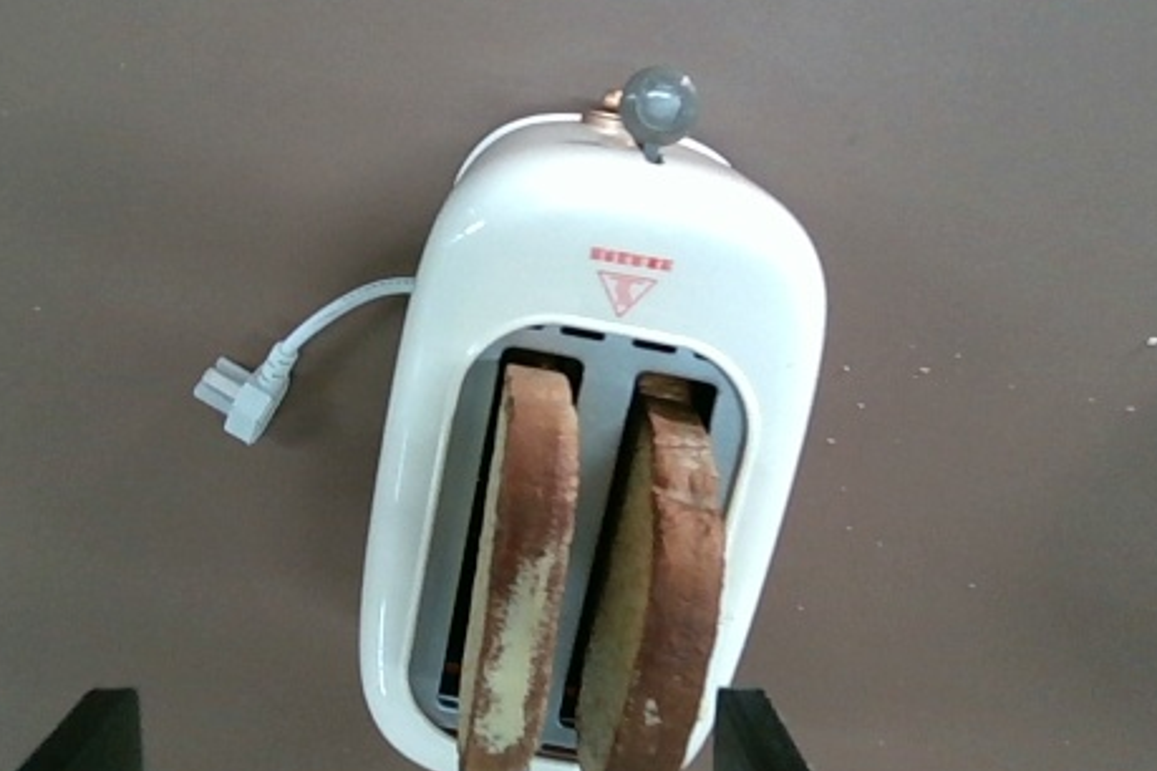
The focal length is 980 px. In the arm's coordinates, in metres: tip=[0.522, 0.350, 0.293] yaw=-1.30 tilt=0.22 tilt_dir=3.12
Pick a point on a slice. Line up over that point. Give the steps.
Slice: pixel (530, 490)
Where the gripper would land: (487, 404)
Offset right in the picture ≈ 0.015 m
Offset up in the picture ≈ 0.007 m (measured in the arm's xy plane; from this camera angle, the point appears below the landing spot)
Picture right, in the arm's axes = (cos(yaw), sin(yaw)) = (cos(-1.30), sin(-1.30)) = (0.267, -0.964)
Picture up, in the arm's axes = (-sin(yaw), cos(yaw)) = (0.964, 0.267)
Move = offset right * picture right + offset up * picture up = 0.015 * (0.267, -0.964) + 0.007 * (0.964, 0.267) = (0.011, -0.013) m
Target = tip + move = (0.522, 0.350) + (0.011, -0.013) = (0.533, 0.337) m
Distance to move = sqrt(0.011^2 + (-0.013)^2) = 0.017 m
Lined up before the move (within 0.02 m)? 0.017 < 0.02, so yes
